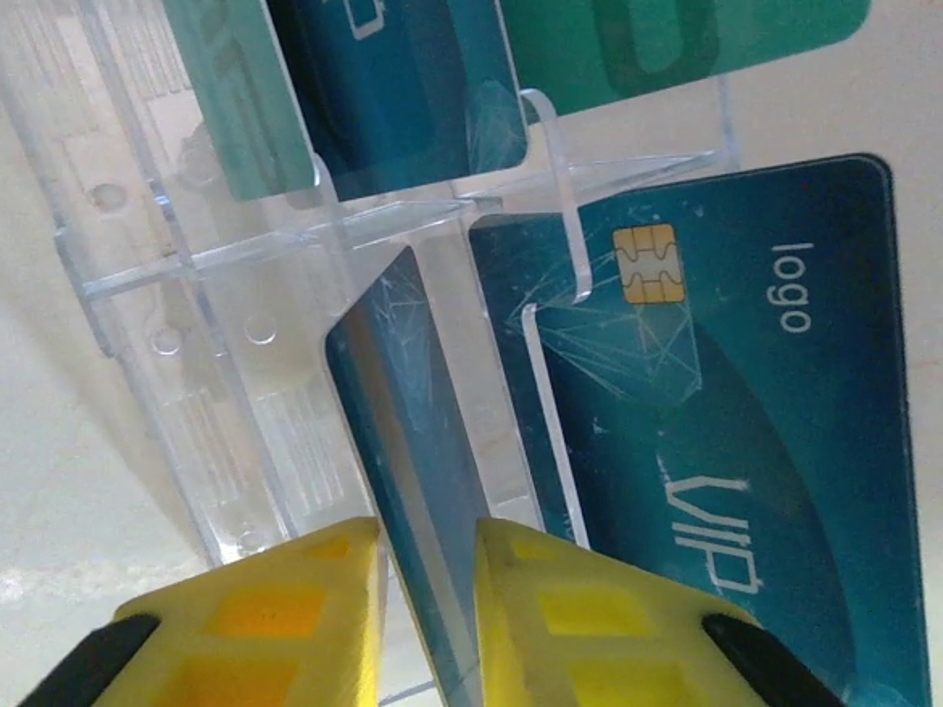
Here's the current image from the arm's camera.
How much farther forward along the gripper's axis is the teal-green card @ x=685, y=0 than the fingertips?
0.9 centimetres

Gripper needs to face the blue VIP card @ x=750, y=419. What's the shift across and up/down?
4.3 centimetres right, then 2.2 centimetres up

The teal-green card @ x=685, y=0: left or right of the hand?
Right

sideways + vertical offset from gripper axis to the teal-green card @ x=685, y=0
2.8 centimetres right, then 7.3 centimetres up

